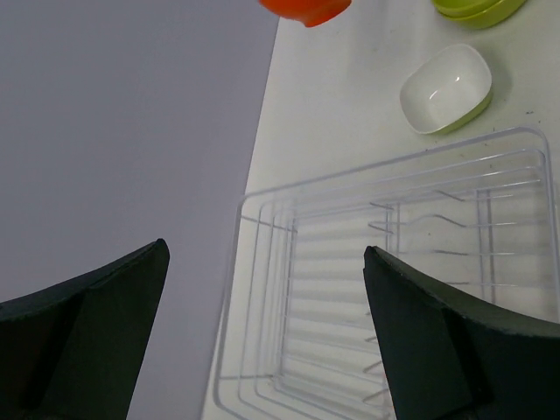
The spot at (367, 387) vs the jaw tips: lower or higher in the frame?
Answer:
lower
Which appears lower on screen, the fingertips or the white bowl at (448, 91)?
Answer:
the fingertips
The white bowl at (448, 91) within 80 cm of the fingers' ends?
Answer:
yes
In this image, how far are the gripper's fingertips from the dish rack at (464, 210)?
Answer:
33.7 cm
